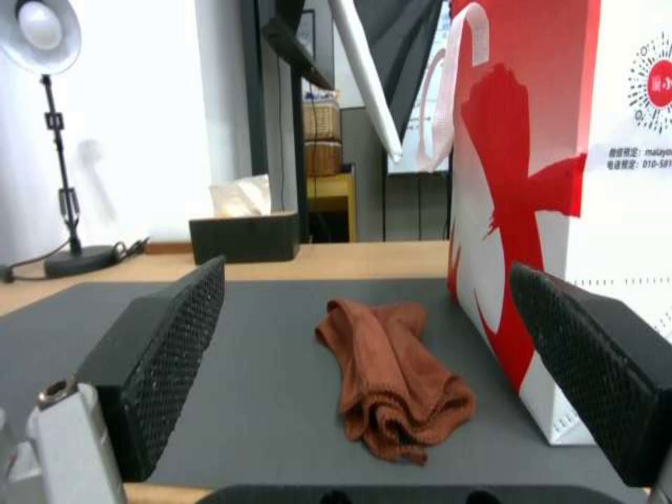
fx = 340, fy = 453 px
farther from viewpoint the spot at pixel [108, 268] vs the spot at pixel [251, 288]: the spot at pixel [108, 268]
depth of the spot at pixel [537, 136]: 258mm
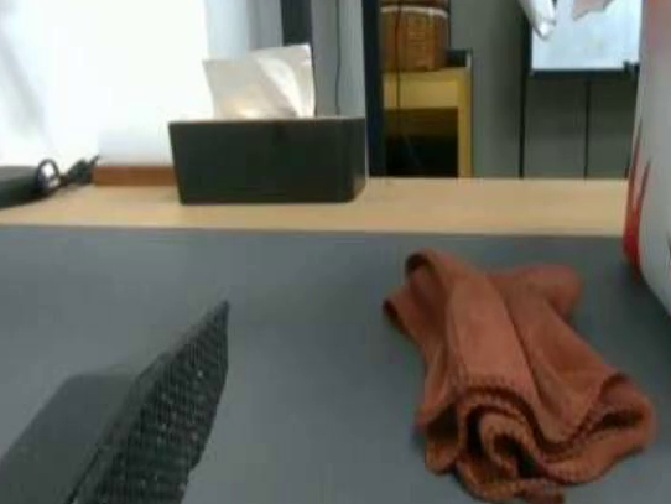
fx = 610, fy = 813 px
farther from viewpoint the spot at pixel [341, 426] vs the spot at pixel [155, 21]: the spot at pixel [155, 21]
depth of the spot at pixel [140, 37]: 993mm
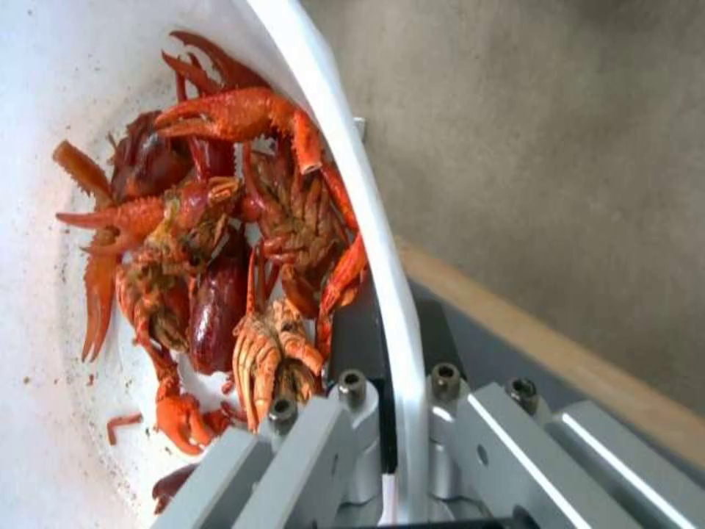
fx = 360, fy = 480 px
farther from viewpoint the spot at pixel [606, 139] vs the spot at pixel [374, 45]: the spot at pixel [374, 45]
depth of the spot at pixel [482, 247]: 1011mm
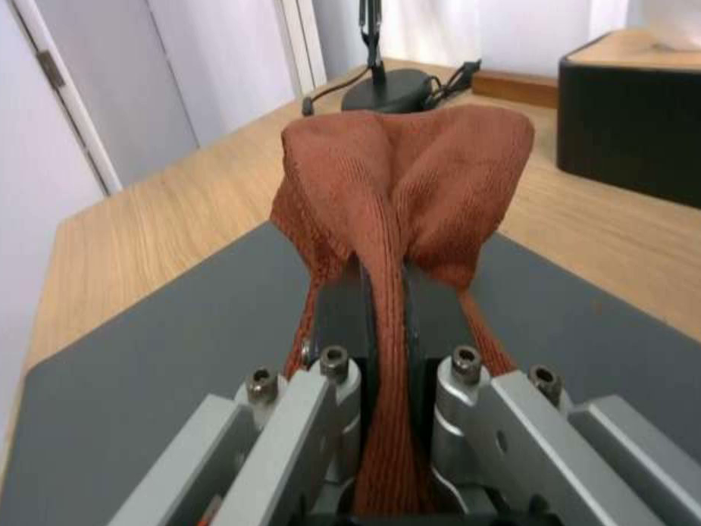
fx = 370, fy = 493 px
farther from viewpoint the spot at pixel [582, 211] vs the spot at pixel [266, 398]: the spot at pixel [582, 211]
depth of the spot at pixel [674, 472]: 65mm
